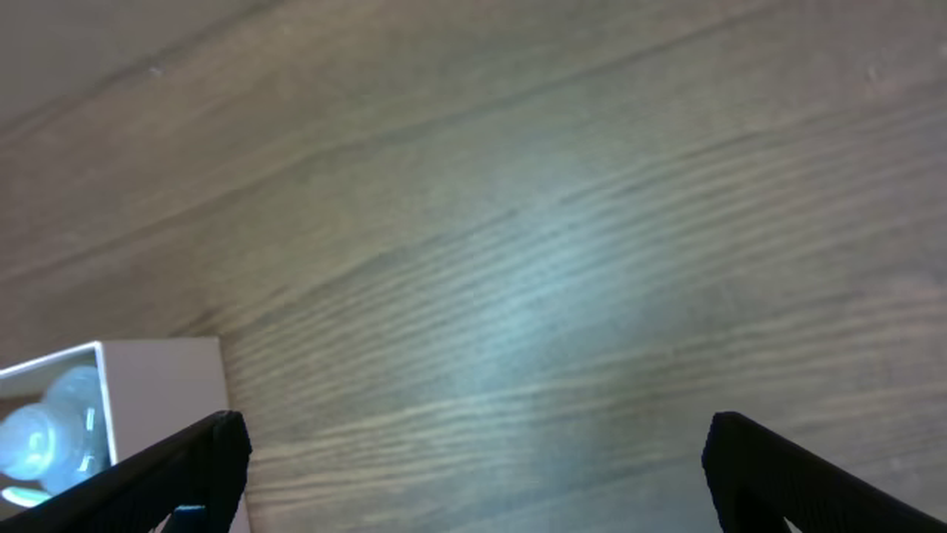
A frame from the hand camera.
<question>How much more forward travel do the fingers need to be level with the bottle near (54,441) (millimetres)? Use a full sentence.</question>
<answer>The fingertips would draw level with the bottle near (54,441) after a forward move of 131 millimetres.</answer>
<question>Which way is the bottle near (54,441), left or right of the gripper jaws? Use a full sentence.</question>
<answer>In the photo, the bottle near (54,441) is found to the left of the gripper.</answer>
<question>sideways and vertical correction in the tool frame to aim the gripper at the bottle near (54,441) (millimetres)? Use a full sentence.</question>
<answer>To line the gripper up with the bottle near (54,441) in its own frame, it should move 238 millimetres left and 134 millimetres down.</answer>
